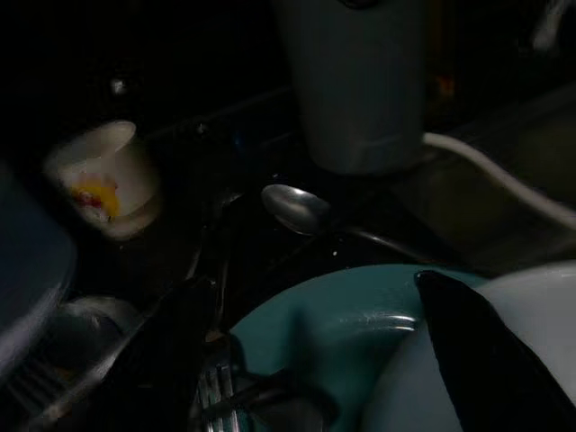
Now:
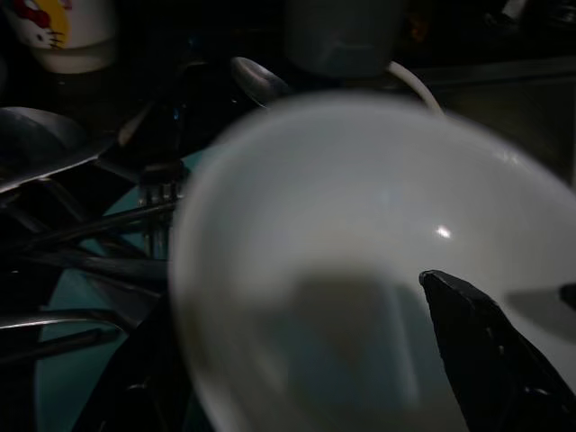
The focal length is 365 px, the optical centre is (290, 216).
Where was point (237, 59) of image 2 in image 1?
[267, 190]
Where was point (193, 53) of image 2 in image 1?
[229, 182]
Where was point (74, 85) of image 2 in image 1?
[131, 248]
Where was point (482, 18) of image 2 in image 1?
[515, 50]
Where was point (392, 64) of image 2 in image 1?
[426, 135]
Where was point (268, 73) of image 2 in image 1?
[302, 194]
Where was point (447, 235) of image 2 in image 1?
hidden
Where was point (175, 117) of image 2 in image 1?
[221, 265]
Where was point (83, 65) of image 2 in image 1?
[136, 226]
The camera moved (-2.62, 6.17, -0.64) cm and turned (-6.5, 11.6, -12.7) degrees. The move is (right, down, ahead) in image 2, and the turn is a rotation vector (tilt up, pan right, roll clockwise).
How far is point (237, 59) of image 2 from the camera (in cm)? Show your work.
Match in image 1: (267, 190)
Lens distortion: small
Corrected for the turn = (267, 190) rotated by (6.5, -11.6, 12.7) degrees = (202, 133)
Parallax in y = 133 - 59 = 74 px
Pixels from centre = 133 - 216 = -83 px
Depth = (focal length · move down - pixels from centre · move ahead) / parallax = (365 · 6.17 - (-83) · (-0.64)) / 74 = (2252.05 - 53.12) / 74 = 2198.93 / 74 = 29.7 cm
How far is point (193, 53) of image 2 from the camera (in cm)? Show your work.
Match in image 1: (229, 182)
Lens distortion: small
Corrected for the turn = (229, 182) rotated by (6.5, -11.6, 12.7) degrees = (162, 114)
Parallax in y = 114 - 53 = 61 px
Pixels from centre = 114 - 216 = -102 px
Depth = (focal length · move down - pixels from centre · move ahead) / parallax = (365 · 6.17 - (-102) · (-0.64)) / 61 = (2252.05 - 65.28) / 61 = 2186.77 / 61 = 35.8 cm
